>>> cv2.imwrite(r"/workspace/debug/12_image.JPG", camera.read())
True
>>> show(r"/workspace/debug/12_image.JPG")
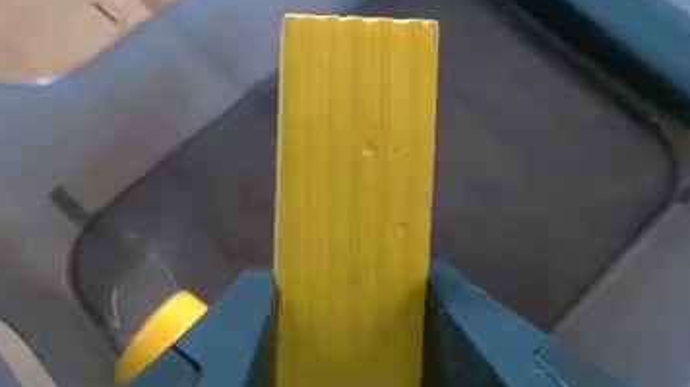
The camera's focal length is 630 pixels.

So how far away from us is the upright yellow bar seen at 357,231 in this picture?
9.6 centimeters.
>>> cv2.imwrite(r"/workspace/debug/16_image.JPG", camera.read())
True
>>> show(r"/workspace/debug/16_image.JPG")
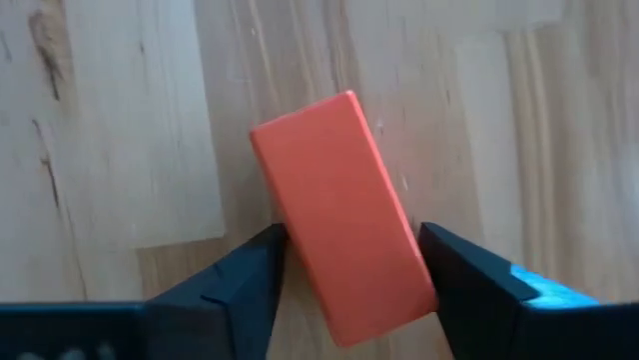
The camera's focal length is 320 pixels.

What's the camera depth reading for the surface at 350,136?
8.1 centimeters.
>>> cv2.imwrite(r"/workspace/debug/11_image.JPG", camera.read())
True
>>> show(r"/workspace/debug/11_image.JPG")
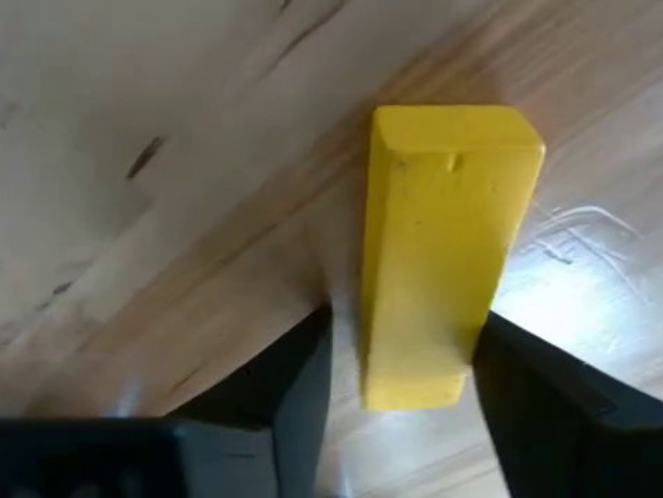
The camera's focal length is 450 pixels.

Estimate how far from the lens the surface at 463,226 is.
7.3 centimeters.
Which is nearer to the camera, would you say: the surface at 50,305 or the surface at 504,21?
The surface at 504,21.
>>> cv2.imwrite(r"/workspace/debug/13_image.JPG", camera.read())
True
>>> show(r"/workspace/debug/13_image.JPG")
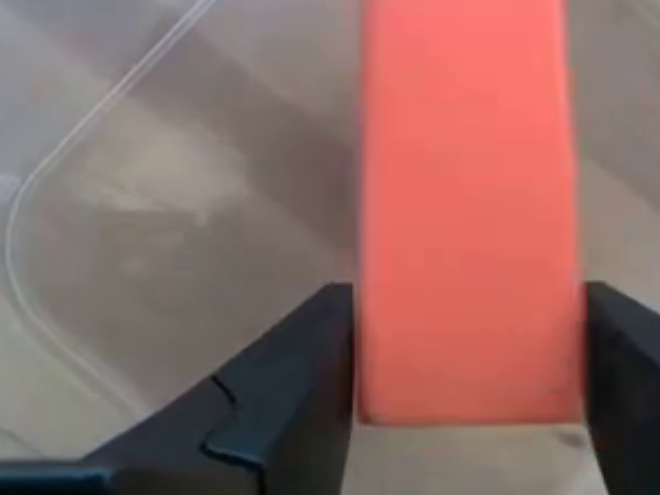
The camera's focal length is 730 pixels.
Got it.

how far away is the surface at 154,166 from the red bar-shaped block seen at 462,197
6.6 centimeters.
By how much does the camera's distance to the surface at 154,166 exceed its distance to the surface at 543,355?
4.4 centimeters.
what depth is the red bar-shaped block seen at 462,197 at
10.0 centimeters.
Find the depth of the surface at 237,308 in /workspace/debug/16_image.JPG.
6.2 centimeters.
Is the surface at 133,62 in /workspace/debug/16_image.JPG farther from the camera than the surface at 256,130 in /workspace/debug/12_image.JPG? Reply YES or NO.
NO.
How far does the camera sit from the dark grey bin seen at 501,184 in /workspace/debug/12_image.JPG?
21.4 centimeters.
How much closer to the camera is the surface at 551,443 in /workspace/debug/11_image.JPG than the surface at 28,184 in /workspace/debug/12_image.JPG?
9.6 centimeters.
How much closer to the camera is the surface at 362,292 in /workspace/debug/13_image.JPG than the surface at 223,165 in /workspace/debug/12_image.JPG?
10.8 centimeters.
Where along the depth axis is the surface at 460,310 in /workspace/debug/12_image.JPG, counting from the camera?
8.8 centimeters.
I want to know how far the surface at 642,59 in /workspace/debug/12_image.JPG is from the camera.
21.8 centimeters.
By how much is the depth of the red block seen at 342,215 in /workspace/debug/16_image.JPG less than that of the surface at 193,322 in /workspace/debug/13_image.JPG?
6.4 centimeters.
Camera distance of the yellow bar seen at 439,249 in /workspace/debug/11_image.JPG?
7.7 centimeters.
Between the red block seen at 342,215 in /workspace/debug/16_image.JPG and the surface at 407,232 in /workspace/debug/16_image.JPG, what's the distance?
1.7 centimeters.
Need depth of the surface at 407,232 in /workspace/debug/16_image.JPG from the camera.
8.2 centimeters.
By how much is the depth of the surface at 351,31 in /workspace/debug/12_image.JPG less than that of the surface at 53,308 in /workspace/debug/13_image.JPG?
4.9 centimeters.
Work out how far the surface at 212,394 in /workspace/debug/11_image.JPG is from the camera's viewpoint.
6.6 centimeters.
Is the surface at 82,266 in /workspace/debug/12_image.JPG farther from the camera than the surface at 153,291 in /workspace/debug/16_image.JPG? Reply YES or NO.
YES.
